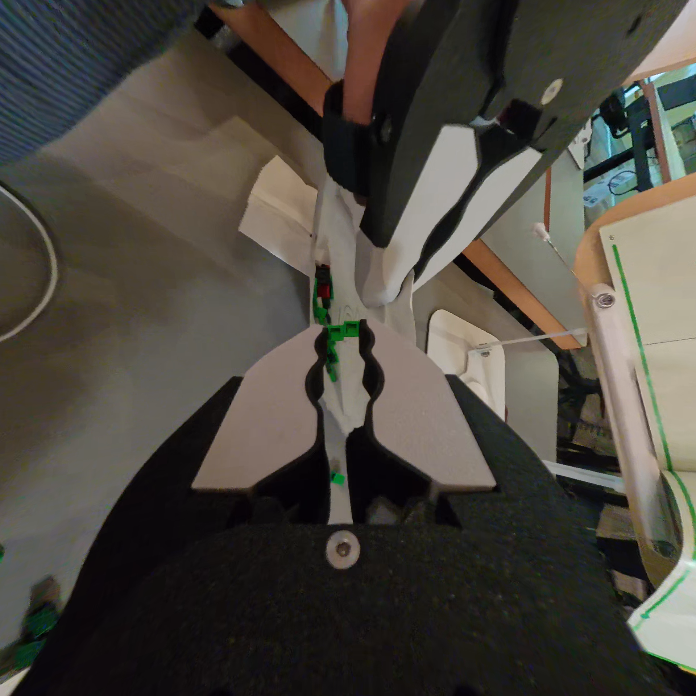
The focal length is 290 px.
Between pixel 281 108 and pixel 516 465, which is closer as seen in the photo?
pixel 516 465

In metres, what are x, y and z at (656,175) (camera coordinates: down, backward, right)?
(-1.041, -1.760, 1.859)

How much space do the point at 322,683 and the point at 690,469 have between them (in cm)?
31.2

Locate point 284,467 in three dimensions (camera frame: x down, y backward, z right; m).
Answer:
(0.027, -0.067, -0.015)

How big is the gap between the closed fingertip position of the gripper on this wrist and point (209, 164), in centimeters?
20.0

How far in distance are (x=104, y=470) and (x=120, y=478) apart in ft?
0.03

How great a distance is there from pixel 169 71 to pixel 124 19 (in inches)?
7.53

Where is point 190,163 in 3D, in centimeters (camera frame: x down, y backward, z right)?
(-14.4, -22.8, -12.3)

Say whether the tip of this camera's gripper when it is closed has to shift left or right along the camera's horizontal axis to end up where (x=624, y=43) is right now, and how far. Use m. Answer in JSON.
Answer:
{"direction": "right", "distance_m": 0.077}

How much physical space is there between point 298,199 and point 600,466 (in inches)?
80.72

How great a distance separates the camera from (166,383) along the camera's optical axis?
19.8cm

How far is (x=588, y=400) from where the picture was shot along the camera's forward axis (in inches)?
88.28

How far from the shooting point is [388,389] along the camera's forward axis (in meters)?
0.09

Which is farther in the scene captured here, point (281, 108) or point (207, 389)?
point (281, 108)

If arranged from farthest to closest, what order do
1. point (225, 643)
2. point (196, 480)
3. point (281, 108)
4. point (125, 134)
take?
point (281, 108) > point (125, 134) > point (196, 480) > point (225, 643)

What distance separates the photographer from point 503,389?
42.6cm

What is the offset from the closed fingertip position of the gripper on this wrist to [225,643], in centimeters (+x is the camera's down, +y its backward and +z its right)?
(5.0, 10.4, -1.5)

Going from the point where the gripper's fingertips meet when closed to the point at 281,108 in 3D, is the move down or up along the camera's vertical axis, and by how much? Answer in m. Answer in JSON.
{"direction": "up", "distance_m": 0.224}

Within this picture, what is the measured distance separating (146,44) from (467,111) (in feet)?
0.37

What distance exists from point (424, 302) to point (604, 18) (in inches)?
11.61

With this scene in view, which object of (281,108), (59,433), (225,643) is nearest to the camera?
(225,643)

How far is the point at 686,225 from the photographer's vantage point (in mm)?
207

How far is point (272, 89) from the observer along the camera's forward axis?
287mm

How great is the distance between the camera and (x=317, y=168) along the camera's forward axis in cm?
29.9

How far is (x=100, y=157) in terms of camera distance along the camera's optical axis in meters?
0.20

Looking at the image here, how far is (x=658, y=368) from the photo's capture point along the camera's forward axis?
0.22 metres
